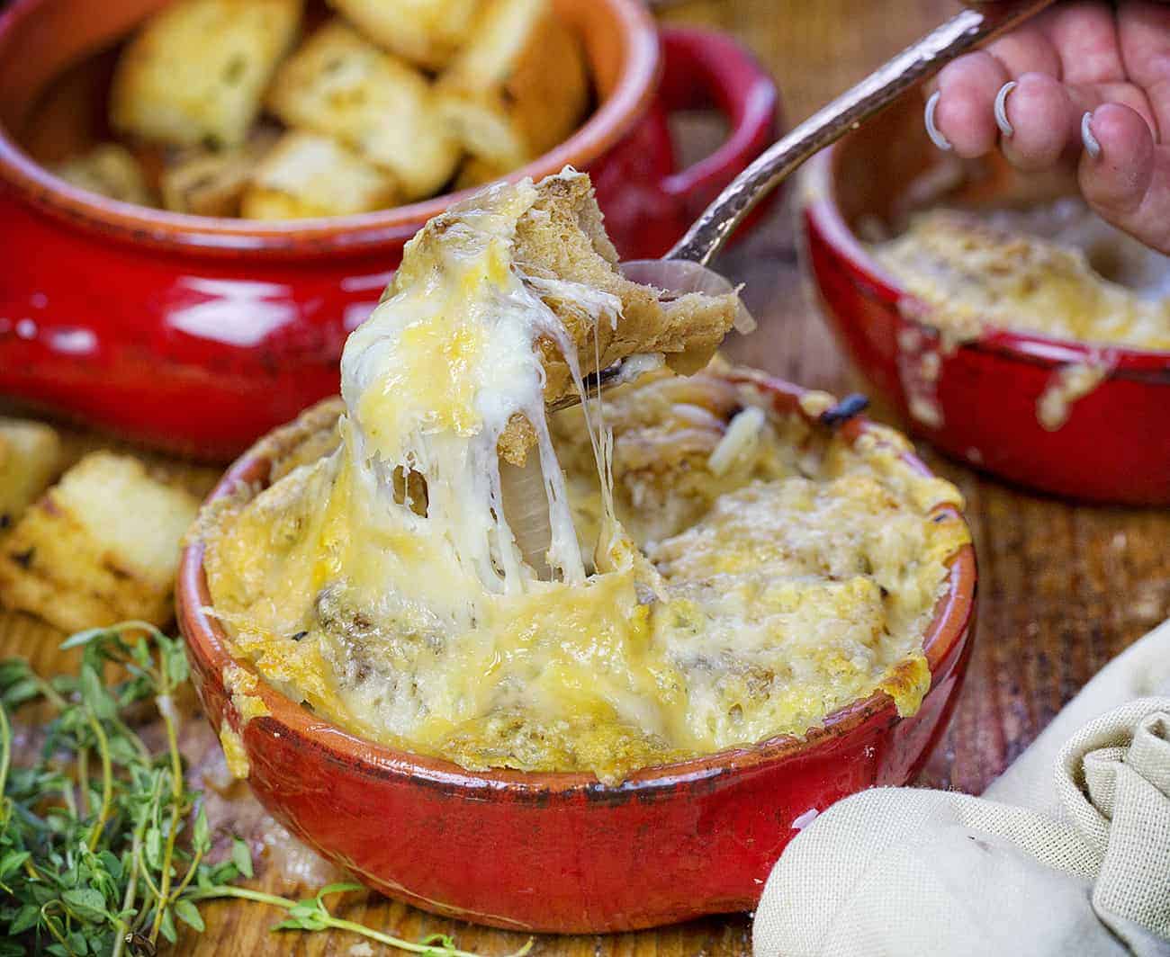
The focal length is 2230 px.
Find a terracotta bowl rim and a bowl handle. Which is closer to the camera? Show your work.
Terracotta bowl rim: at (562, 784), depth ≈ 35.5 cm
Bowl handle: at (726, 95), depth ≈ 57.0 cm
Depths: 35.5 < 57.0
Closer: terracotta bowl rim
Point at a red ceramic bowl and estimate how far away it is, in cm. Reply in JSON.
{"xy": [569, 813], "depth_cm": 35.7}
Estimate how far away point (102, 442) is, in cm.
55.0
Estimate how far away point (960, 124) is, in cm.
45.0
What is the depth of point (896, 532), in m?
0.406
